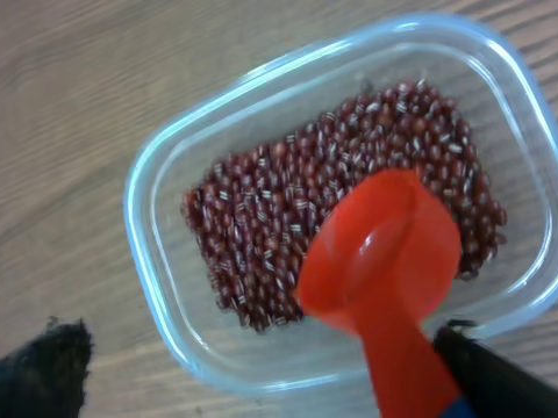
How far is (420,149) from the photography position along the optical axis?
16.9 centimetres

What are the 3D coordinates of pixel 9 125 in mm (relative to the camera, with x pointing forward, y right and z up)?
(256, -190, 59)

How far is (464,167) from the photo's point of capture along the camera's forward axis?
0.165 metres

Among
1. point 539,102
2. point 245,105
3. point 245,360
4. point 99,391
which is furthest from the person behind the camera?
point 99,391

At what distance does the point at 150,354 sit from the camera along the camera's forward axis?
230 mm

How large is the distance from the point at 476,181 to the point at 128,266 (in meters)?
0.198

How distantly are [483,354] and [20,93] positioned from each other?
305 millimetres

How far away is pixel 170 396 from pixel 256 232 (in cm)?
12.3

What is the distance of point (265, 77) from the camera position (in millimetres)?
142

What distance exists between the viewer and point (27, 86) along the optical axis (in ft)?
0.832

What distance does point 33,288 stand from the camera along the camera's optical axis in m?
0.249

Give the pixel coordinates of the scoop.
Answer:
(383, 254)

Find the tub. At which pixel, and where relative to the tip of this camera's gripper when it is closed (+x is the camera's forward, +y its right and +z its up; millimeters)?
(144,196), offset (60, -52, 39)

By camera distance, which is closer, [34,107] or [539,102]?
[539,102]

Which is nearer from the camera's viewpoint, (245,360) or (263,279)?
(263,279)

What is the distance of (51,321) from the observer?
24.6 centimetres

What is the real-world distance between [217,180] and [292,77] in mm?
67

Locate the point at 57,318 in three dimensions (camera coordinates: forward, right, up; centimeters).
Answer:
(24.5, -14.8, -7.3)

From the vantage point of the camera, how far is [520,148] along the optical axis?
0.190 m
